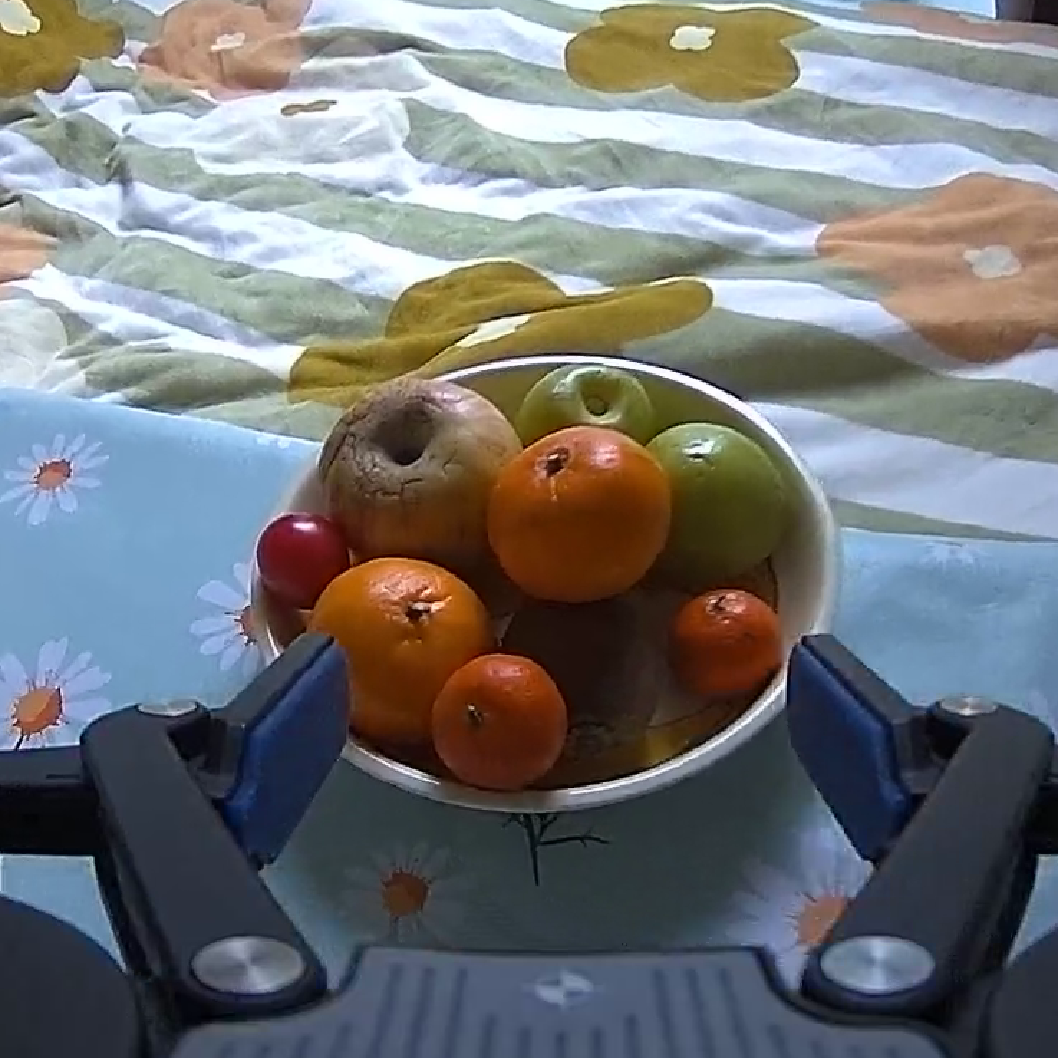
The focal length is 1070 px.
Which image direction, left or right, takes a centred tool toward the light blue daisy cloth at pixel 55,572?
left
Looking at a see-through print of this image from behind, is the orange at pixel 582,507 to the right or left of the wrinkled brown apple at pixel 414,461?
left
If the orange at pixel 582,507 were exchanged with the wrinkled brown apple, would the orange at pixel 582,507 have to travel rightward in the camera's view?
no
